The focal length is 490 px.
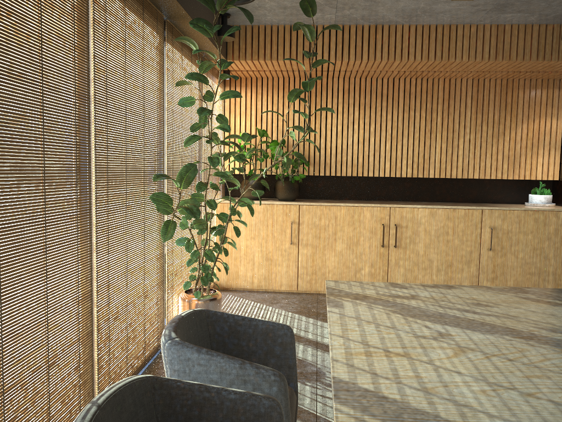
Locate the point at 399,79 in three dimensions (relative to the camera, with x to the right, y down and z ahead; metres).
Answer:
(1.73, -1.90, 7.08)

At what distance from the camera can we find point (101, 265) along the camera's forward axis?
3.25 m

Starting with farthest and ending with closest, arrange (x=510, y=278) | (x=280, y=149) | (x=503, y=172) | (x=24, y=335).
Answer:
(x=503, y=172) → (x=510, y=278) → (x=280, y=149) → (x=24, y=335)

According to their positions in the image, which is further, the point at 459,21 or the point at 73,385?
the point at 459,21

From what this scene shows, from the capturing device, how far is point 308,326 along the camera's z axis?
5.35 metres

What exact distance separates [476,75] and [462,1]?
1827 millimetres

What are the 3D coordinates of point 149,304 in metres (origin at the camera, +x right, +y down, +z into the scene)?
(-1.14, 0.80, 4.20)

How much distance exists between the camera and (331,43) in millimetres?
5982

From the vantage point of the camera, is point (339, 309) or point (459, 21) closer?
point (339, 309)

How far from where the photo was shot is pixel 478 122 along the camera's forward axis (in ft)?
23.0

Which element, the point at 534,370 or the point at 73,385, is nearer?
the point at 534,370

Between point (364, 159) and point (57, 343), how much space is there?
5.32 metres

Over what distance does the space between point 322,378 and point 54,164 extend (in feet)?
8.72

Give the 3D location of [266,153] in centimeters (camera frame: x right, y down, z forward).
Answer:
(-21, -83, 708)

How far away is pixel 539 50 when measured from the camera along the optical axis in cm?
581

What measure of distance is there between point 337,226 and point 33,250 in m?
4.69

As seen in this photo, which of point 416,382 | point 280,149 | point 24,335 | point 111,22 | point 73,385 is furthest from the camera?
point 280,149

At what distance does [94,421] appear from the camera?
4.90 ft

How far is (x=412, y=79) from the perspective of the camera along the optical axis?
23.1 feet

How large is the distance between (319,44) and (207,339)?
14.4ft

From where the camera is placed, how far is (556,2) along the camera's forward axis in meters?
5.05

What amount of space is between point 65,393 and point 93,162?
1394 millimetres

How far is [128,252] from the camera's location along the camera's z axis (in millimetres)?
3710
